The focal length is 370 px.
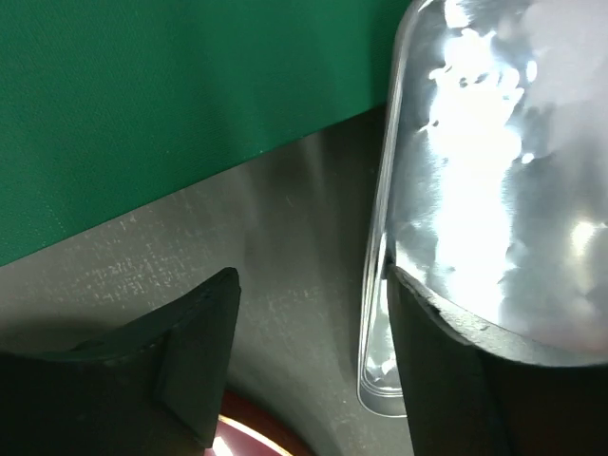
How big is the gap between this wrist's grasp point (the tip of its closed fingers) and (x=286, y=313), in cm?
3.3

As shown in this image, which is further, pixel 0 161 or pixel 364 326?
pixel 364 326

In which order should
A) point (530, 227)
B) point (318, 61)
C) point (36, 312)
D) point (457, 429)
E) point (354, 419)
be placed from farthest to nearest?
1. point (354, 419)
2. point (36, 312)
3. point (530, 227)
4. point (318, 61)
5. point (457, 429)

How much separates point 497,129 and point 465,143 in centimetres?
1.1

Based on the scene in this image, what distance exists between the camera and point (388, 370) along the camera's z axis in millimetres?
183

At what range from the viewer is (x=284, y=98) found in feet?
0.343

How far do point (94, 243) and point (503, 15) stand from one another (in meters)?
0.170

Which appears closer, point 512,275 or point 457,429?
point 457,429

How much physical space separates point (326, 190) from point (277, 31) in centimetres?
6.9

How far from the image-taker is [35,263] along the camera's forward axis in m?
0.157

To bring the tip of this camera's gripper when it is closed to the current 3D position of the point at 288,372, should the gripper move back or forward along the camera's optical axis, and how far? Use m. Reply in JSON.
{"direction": "forward", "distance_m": 0.032}

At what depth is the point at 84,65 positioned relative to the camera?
0.087 meters

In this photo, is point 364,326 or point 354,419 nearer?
point 364,326

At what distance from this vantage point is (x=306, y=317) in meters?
0.173

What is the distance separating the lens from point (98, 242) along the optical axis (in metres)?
0.156

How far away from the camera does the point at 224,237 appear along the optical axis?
159 mm

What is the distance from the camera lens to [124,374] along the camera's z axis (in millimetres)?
62

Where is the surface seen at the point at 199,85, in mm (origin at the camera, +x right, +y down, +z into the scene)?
(-28, -38, 96)

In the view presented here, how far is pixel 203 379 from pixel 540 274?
129mm

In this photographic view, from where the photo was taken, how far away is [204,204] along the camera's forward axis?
154 millimetres

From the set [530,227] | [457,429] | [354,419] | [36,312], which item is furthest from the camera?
[354,419]

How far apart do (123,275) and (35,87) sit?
0.311 feet

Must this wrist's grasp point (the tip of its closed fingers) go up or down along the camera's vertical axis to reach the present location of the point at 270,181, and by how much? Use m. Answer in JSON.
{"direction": "up", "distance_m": 0.038}

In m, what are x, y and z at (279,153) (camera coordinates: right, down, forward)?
(-0.012, -0.030, 0.150)

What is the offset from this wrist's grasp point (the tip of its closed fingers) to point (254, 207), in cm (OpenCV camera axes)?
(-2.4, -2.8, 0.7)

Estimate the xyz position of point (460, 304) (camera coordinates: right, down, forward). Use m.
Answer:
(0.060, 0.030, 0.146)

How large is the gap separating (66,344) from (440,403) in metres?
0.165
